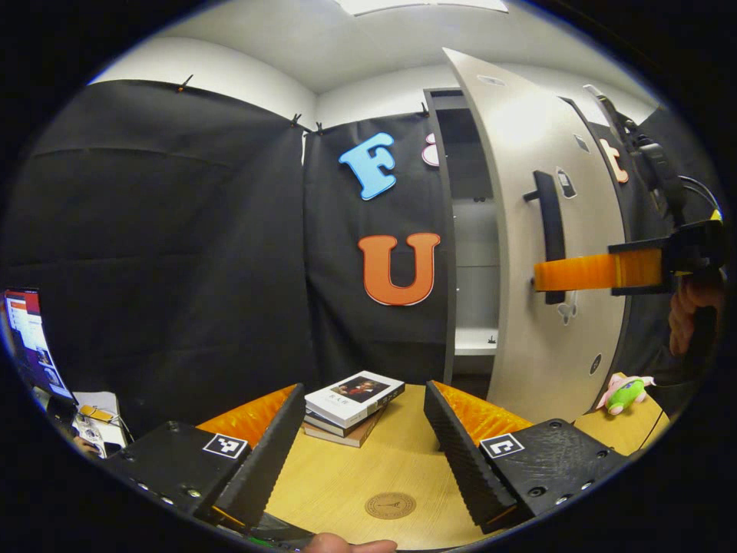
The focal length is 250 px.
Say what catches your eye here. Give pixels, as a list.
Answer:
- cabinet door (537,231)
- round coaster (390,504)

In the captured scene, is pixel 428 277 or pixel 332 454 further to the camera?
pixel 428 277

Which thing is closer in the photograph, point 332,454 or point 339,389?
point 332,454

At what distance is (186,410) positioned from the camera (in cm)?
46.4

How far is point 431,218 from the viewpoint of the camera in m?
0.889

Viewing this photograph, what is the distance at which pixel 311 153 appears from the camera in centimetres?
97.8

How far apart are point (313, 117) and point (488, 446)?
6.541 feet

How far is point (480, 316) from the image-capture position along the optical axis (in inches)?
25.32

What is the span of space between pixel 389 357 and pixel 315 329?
1.150 ft

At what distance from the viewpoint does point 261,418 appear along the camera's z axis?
3.62 inches

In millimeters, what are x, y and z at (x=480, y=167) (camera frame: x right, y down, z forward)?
(333, -372, 610)

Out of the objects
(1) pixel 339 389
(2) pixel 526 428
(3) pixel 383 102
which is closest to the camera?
(2) pixel 526 428

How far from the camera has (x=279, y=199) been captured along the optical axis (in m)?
0.826

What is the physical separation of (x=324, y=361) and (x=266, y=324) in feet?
1.323

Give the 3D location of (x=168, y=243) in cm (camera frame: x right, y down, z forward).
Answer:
(-51.8, -9.8, 47.5)

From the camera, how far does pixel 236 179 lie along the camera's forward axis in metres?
0.649

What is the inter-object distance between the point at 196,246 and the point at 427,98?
0.706m

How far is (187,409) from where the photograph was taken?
467mm
